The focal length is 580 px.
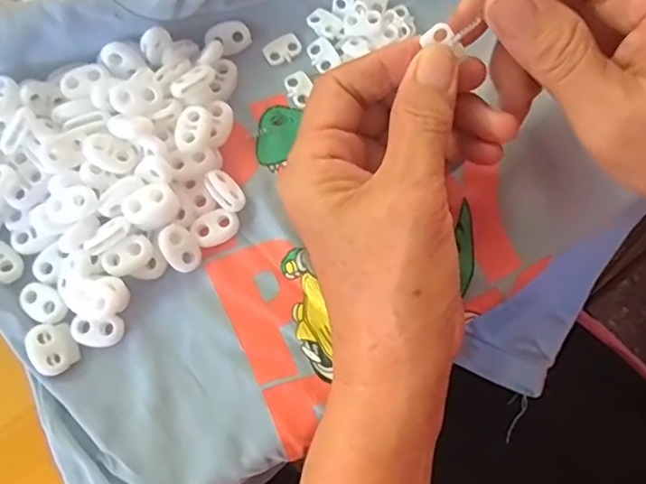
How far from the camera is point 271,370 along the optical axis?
25.0 cm

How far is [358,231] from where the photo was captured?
0.202 metres

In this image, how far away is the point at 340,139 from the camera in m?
0.218

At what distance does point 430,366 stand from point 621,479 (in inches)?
9.19

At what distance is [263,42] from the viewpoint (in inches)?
11.36

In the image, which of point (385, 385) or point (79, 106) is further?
point (79, 106)

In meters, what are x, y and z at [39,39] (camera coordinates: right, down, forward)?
(-0.127, -0.090, 0.257)

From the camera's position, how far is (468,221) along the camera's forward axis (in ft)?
0.877

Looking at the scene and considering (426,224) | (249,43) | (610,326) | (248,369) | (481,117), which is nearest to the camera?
(426,224)

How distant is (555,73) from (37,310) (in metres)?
0.232

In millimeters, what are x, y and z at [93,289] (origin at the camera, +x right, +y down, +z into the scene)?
(-97, 20, 243)

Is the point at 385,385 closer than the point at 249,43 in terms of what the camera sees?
Yes

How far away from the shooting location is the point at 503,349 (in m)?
0.376

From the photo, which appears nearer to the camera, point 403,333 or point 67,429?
point 403,333

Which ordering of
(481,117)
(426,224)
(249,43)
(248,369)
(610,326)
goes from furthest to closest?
(610,326) > (249,43) > (248,369) > (481,117) > (426,224)

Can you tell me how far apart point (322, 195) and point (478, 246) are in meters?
0.095

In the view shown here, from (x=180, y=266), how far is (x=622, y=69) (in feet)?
0.631

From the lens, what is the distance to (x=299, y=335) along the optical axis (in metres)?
0.254

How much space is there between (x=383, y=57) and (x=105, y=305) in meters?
0.151

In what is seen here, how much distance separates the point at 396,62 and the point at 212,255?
11.8 centimetres

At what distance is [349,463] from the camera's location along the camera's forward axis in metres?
0.203

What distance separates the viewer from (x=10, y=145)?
0.258 metres

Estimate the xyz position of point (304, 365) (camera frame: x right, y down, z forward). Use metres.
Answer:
(-0.008, 0.054, 0.253)
